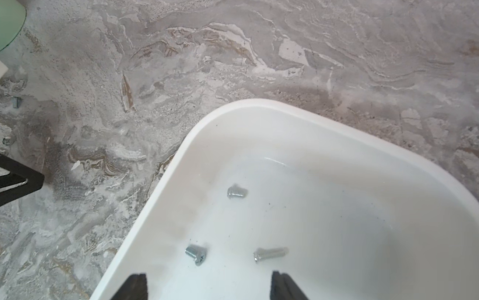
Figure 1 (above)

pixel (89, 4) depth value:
358 mm
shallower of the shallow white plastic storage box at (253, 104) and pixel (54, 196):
the shallow white plastic storage box at (253, 104)
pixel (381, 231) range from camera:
186 mm
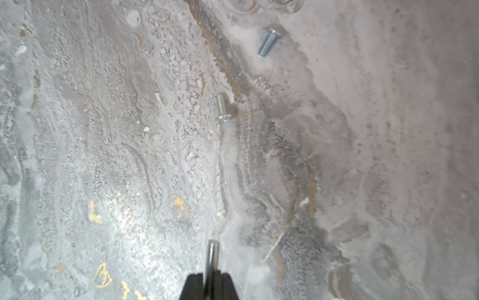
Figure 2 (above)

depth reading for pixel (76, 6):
158 mm
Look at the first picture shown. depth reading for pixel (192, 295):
193 mm
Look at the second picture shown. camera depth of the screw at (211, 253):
95 mm
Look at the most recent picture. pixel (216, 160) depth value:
161 mm
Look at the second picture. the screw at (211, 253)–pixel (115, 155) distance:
105 mm
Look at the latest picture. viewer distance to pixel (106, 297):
165 mm
